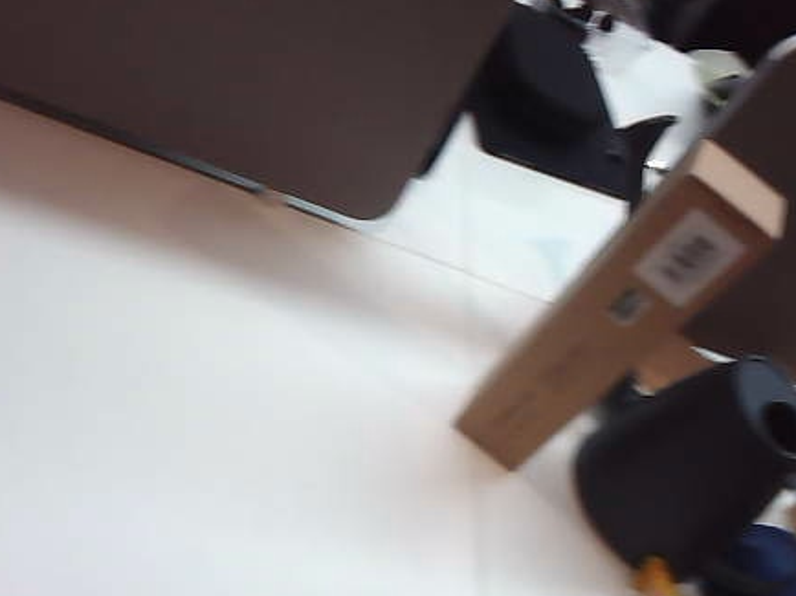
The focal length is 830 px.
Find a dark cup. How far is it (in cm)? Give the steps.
Position in the image: (685, 463)
Edge pixels: (602, 538), (787, 380)
Apparent span = sqrt((787 - 602)^2 + (538 - 380)^2) = 243 px
Actual span ≈ 19.2 cm
Depth = focal length * actual span / apparent span = 830 * 19.2 / 243 = 65.6 cm
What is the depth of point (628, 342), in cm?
57.2
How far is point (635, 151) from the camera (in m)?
0.667
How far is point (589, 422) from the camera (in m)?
0.770
